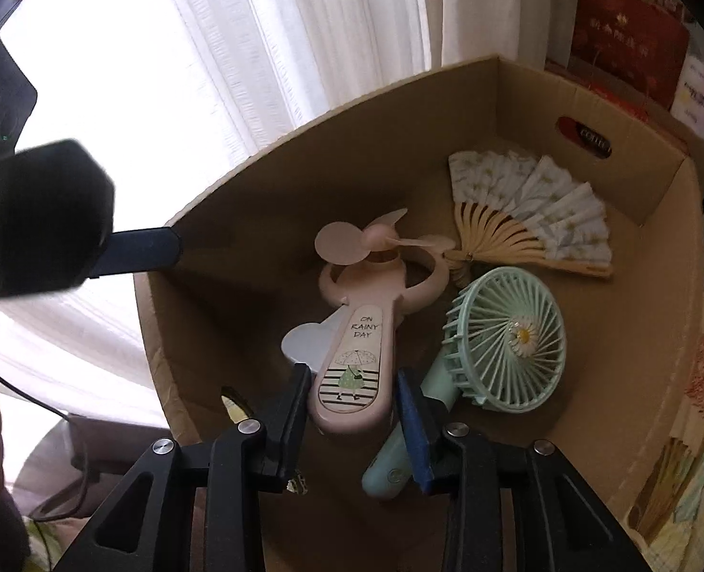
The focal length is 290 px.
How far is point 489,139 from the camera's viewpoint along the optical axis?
0.284 meters

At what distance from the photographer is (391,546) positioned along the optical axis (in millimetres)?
120

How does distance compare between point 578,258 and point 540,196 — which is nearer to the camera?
point 578,258

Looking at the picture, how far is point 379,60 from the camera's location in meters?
0.246

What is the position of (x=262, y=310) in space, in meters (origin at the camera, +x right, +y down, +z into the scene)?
(-0.071, 0.019, 0.224)

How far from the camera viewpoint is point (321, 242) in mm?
171

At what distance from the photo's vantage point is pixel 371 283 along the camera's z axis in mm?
166

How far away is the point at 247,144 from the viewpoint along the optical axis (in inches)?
10.90

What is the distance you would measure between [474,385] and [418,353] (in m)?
0.059

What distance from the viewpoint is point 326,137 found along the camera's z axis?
0.572 feet

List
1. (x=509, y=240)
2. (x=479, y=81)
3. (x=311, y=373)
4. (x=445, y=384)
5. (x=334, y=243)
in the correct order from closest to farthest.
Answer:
(x=311, y=373), (x=445, y=384), (x=334, y=243), (x=509, y=240), (x=479, y=81)

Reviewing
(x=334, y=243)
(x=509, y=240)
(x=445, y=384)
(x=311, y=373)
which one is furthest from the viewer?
(x=509, y=240)

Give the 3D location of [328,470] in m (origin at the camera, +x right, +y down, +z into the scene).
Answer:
(-0.014, 0.112, 0.153)

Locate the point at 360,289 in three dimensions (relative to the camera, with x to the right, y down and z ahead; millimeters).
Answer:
(5, 2, 160)

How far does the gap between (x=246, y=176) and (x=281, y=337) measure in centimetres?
11.5

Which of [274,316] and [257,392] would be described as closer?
[257,392]

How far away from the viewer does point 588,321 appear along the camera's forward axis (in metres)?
0.164

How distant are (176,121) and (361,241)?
225 millimetres

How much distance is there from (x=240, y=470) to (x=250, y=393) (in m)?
0.118

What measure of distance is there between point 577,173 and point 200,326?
374mm

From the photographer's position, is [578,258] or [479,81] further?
[479,81]

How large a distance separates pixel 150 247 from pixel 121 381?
1.288ft

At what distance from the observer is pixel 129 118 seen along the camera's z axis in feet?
0.597
